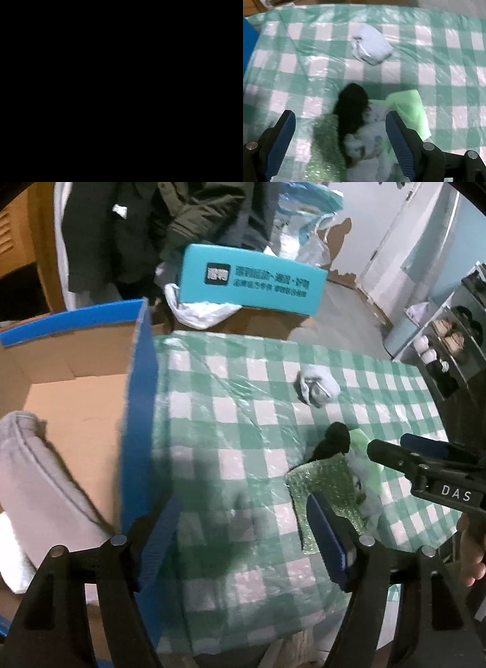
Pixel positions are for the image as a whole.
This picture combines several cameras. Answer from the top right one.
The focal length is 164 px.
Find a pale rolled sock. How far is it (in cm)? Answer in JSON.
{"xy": [371, 48], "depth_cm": 22.0}
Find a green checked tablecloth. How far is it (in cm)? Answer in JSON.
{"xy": [466, 65], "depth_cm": 22.2}
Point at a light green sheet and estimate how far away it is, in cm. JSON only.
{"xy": [409, 107], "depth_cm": 21.6}
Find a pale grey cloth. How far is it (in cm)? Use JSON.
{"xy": [368, 155], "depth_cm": 16.5}
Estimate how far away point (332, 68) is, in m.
0.266
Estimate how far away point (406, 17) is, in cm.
26.1
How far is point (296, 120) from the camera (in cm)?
24.0
